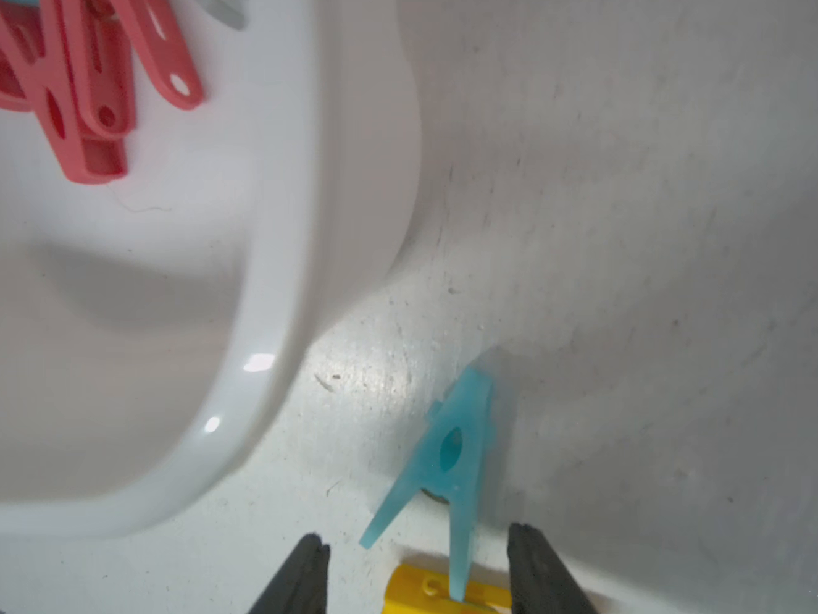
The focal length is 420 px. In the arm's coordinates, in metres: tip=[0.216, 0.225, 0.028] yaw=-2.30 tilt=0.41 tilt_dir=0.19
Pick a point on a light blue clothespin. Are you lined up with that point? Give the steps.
Light blue clothespin: at (442, 469)
Where the gripper would land: (397, 529)
Error right in the image: about 0.010 m
Error up in the image: about 0.017 m
Image right, in the arm's axes = (cos(yaw), sin(yaw)) = (cos(-2.30), sin(-2.30)) = (-0.666, -0.746)
Image up, in the arm's axes = (-sin(yaw), cos(yaw)) = (0.746, -0.666)
Move = error right * image right + error up * image up = 0.010 * (-0.666, -0.746) + 0.017 * (0.746, -0.666) = (0.006, -0.019) m
Goal = tip + move = (0.216, 0.225) + (0.006, -0.019) = (0.222, 0.206) m
Length of the move = sqrt(0.006^2 + (-0.019)^2) = 0.01992 m
Lined up (within 0.02 m)? 0.01992 < 0.02, so yes
